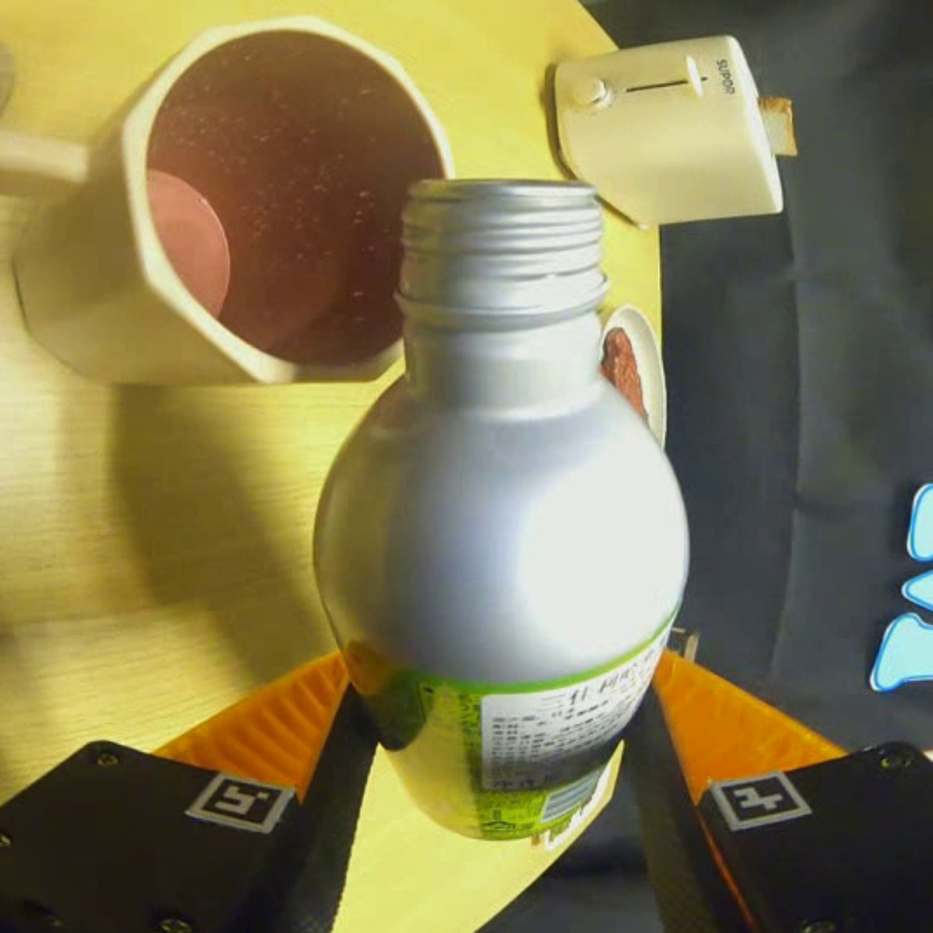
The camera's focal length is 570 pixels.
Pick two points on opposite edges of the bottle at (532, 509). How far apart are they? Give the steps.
Actual size ≈ 5.6 cm
Edge pixels: (319, 509), (683, 509)
Size in pixels = 683 − 319 = 364 px
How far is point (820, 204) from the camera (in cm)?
61.7
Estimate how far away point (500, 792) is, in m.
0.100
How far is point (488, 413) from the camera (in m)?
0.075
